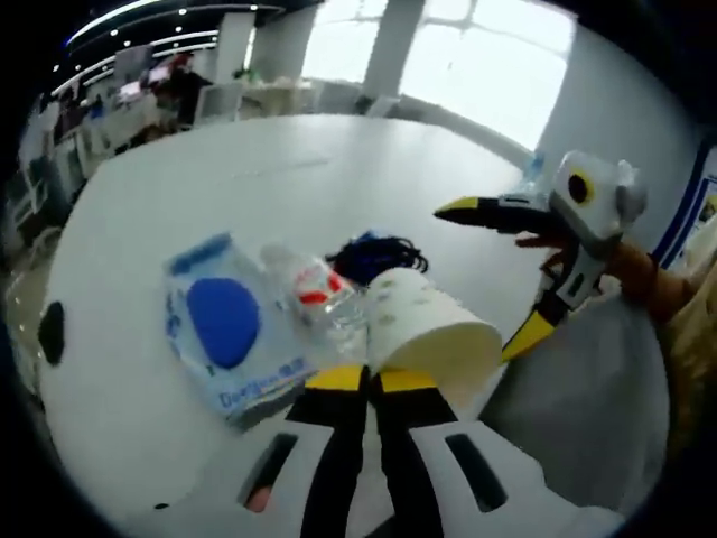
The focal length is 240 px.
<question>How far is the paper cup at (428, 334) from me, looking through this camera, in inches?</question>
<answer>It's roughly 3.6 in from the lens.</answer>
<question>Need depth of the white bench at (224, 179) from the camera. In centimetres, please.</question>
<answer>Close to 41.4 cm.</answer>
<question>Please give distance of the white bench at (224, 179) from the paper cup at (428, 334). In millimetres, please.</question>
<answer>Straight line: 502 mm.</answer>
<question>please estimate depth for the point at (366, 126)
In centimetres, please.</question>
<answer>I'd estimate 102.3 cm.</answer>
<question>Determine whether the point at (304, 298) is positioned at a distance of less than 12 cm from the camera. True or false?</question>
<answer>False.</answer>
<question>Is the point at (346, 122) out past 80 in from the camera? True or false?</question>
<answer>False.</answer>
